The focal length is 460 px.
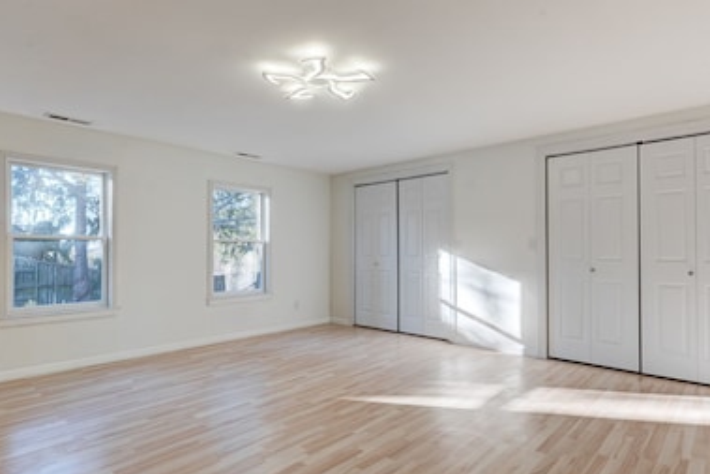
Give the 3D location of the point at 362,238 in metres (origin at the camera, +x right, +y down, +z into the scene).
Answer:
(0.11, 0.06, 7.02)

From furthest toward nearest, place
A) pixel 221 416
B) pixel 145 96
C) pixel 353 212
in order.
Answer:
pixel 353 212 → pixel 145 96 → pixel 221 416

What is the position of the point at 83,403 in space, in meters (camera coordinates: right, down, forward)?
(-2.11, 1.31, 3.46)

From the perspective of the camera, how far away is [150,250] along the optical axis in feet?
17.1

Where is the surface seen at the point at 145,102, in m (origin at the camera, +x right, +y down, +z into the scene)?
(-1.77, -1.12, 3.93)

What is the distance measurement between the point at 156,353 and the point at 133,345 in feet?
0.87

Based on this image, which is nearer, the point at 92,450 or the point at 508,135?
the point at 92,450

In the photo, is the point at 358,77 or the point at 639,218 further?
the point at 639,218

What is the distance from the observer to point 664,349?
420cm

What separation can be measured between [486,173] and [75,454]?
482 centimetres

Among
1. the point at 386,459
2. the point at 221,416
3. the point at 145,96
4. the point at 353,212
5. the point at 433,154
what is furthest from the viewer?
the point at 353,212

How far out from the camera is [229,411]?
3312 millimetres

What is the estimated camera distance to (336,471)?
238 cm

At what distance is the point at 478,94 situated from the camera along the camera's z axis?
3754mm

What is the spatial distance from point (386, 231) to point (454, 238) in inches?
45.8

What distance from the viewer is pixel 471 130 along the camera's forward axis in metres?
4.83

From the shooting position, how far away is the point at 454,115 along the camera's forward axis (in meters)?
4.31

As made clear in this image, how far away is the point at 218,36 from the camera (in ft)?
9.05

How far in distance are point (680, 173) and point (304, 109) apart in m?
3.40

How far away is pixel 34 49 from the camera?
2930 mm

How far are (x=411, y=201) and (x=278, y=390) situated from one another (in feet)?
11.4

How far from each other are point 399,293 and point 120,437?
4.32 m

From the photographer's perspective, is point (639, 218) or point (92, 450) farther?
point (639, 218)
